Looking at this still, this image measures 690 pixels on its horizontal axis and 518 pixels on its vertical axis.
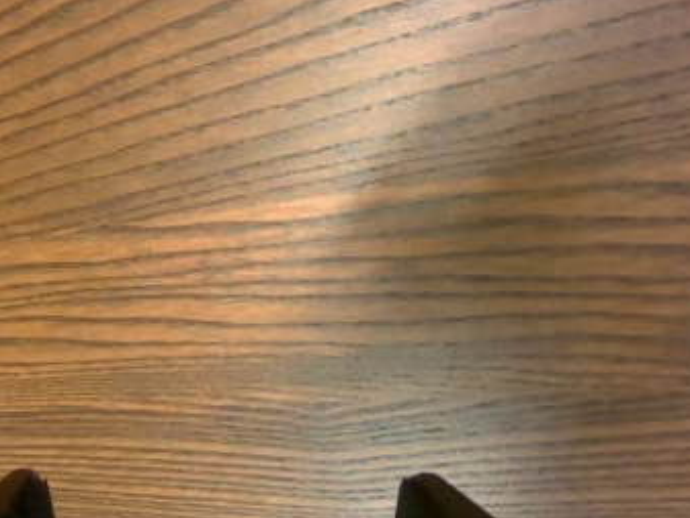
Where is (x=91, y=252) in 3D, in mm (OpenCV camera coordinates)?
(-95, -2, 237)

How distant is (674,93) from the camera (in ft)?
0.644

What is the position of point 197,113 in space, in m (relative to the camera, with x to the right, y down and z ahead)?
(-0.049, -0.049, 0.218)

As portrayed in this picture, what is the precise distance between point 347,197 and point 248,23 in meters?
0.063

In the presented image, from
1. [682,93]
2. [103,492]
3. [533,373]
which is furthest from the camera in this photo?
[103,492]

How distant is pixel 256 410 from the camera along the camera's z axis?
0.242 meters

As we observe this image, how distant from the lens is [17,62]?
0.733 feet

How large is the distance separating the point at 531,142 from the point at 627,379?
78 mm

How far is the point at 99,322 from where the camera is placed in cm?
24.4

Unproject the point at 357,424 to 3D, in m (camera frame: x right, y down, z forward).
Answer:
(0.004, 0.058, 0.236)

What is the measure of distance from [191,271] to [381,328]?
69 mm

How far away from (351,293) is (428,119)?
0.199 feet

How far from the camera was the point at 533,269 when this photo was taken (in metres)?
0.214

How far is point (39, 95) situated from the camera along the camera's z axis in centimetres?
22.5

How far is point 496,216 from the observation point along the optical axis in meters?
0.211

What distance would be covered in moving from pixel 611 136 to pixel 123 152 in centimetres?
15.2

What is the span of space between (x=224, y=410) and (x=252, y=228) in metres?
0.071

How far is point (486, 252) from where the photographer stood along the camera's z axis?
0.215 m

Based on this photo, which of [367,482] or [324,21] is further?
[367,482]

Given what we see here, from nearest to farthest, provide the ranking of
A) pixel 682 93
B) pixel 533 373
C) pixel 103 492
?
pixel 682 93 → pixel 533 373 → pixel 103 492

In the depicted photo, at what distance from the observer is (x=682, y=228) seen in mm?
205

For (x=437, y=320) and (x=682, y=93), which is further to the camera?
(x=437, y=320)

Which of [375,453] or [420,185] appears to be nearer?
[420,185]
